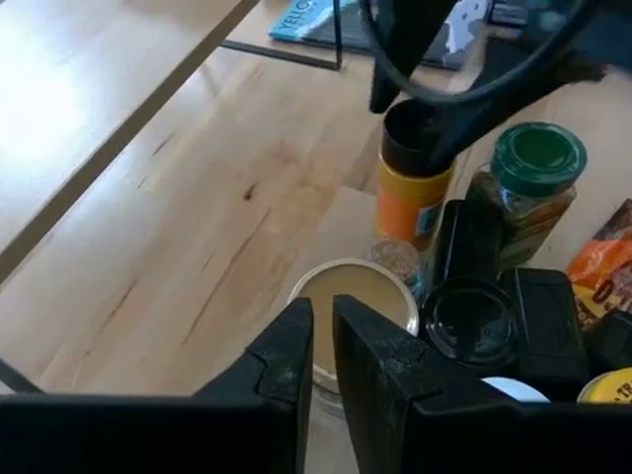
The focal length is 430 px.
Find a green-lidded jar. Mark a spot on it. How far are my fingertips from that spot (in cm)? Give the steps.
Where the fingertips would meet: at (317, 314), depth ~ 11.0 cm
Green-lidded jar: at (528, 178), depth ~ 22.1 cm
Forward = object depth - fingertip depth = 22.1 - 11.0 = 11.1 cm
Right of the fingertips ~ 12.1 cm
Down from the fingertips ~ -5.1 cm
Total distance = sqrt(forward**2 + right**2 + down**2) = sqrt(11.1**2 + 12.1**2 + (-5.1)**2) = 17.2 cm
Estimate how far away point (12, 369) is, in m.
0.323
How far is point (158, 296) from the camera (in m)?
0.339
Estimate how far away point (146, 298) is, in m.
0.340
